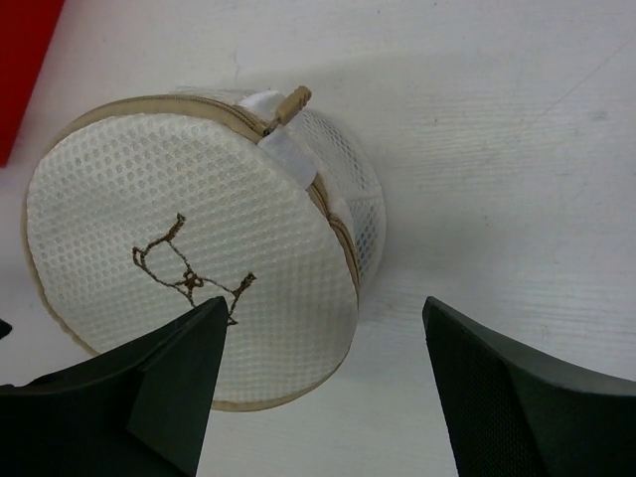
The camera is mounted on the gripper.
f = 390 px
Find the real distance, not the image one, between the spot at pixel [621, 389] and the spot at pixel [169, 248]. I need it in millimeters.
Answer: 157
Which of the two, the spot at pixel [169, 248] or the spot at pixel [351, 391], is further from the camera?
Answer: spot at pixel [351, 391]
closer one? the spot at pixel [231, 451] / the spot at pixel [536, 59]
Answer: spot at pixel [536, 59]
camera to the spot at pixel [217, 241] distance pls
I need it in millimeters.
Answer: 161
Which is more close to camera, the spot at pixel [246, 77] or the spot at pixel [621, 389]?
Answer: spot at pixel [621, 389]
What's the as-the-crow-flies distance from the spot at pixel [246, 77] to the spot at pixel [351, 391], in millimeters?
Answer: 243
